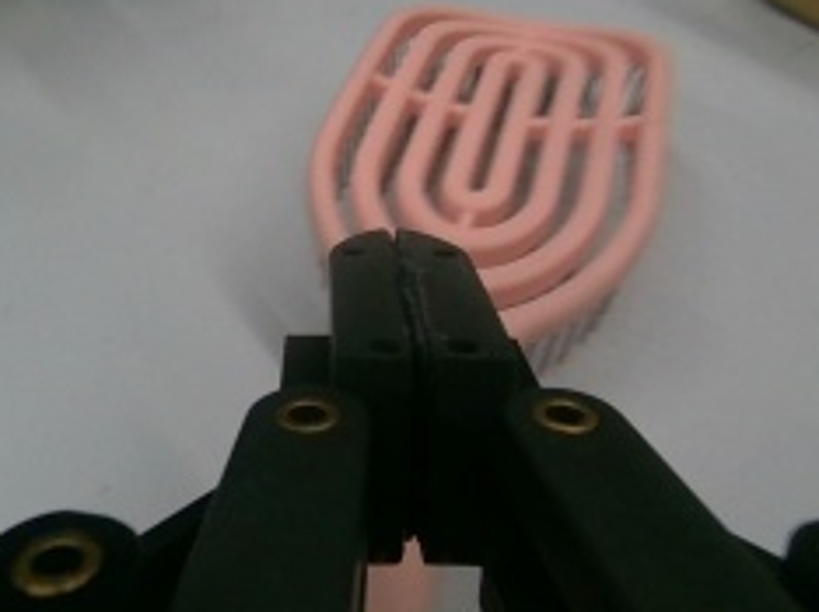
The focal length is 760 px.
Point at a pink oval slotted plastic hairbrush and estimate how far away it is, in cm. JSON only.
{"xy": [488, 148], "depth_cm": 18.1}
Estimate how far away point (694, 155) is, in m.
0.21
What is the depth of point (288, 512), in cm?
6.1
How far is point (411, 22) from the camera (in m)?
0.21
